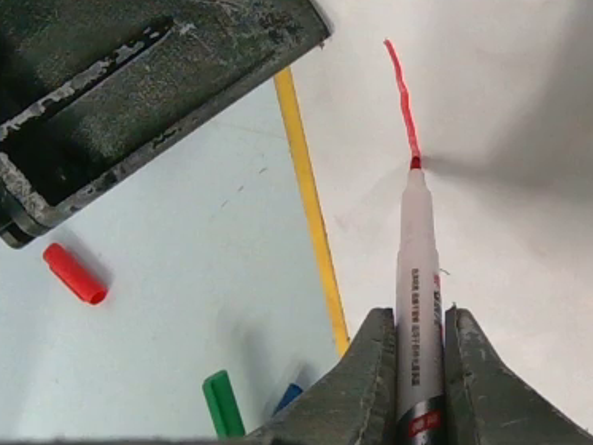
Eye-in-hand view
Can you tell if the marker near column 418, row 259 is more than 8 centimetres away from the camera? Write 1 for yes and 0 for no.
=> 1
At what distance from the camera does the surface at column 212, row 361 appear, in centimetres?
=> 35.9 centimetres
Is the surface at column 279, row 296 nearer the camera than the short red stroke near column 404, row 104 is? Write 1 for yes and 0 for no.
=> 0
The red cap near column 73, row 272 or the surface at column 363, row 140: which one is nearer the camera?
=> the surface at column 363, row 140
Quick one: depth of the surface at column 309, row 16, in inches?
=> 6.7 inches
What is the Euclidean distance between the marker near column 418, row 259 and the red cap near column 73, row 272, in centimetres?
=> 28.9 centimetres
